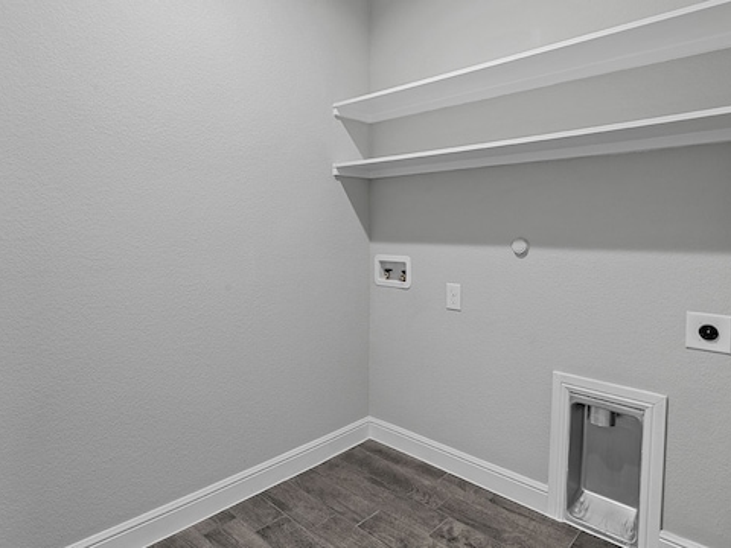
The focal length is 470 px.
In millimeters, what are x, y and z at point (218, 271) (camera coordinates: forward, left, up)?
(1862, 590, 9)

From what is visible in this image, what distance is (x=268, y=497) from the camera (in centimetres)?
202

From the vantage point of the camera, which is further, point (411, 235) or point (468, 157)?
point (411, 235)

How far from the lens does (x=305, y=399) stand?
2.24 m

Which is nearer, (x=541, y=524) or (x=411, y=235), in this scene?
(x=541, y=524)

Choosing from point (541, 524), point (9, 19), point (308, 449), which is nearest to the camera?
point (9, 19)

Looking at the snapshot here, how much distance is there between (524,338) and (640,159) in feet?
2.58

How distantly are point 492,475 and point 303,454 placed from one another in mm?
859

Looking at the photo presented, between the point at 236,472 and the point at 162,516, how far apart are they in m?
0.33

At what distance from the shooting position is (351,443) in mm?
2472

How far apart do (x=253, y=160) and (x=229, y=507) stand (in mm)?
1450

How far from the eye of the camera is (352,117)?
7.80 feet

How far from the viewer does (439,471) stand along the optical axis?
2.24m

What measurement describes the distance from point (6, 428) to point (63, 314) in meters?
0.36

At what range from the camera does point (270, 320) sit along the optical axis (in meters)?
2.06

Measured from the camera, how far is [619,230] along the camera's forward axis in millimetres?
1717

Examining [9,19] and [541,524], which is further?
[541,524]

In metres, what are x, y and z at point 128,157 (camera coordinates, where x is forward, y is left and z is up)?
(1.59, 0.82, 0.40)

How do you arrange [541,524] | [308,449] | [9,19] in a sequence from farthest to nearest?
[308,449]
[541,524]
[9,19]

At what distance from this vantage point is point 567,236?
1.84 m

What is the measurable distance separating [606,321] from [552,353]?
0.24m

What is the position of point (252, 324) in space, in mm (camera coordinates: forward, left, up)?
(1994, 487, -218)

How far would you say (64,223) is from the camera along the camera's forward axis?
1.46 metres
